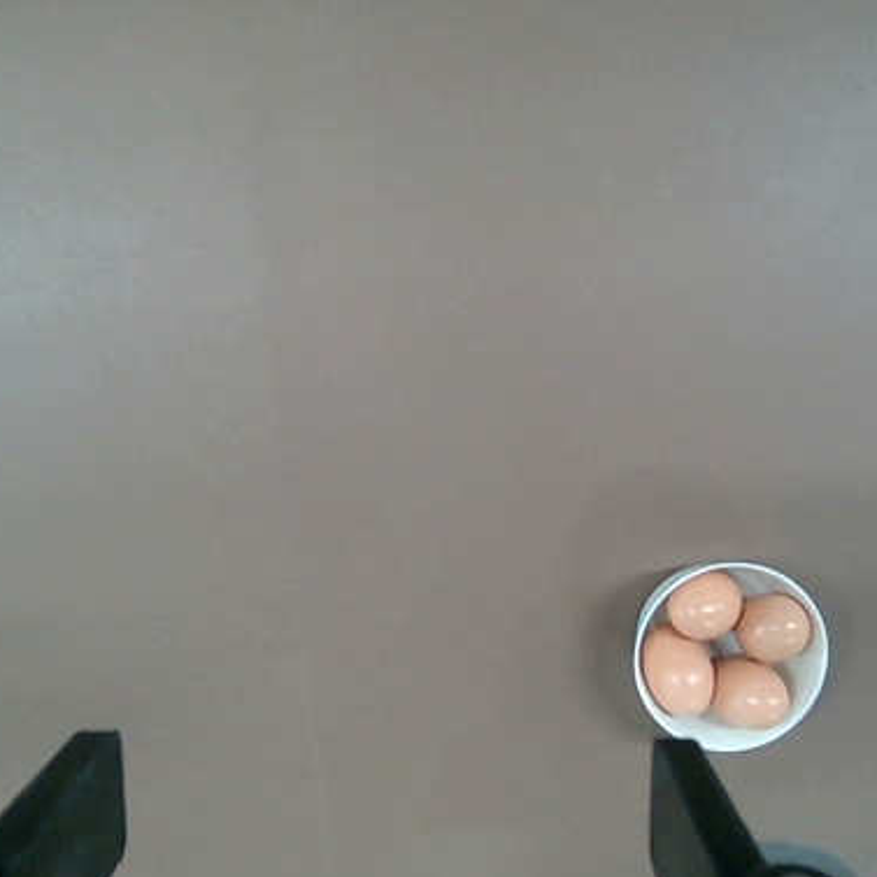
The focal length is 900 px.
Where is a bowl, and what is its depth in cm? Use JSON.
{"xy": [803, 671], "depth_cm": 55.8}
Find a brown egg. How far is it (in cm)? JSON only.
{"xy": [752, 699], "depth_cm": 53.4}
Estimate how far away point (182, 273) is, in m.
0.556
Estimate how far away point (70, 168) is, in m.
0.548
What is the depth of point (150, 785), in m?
0.591
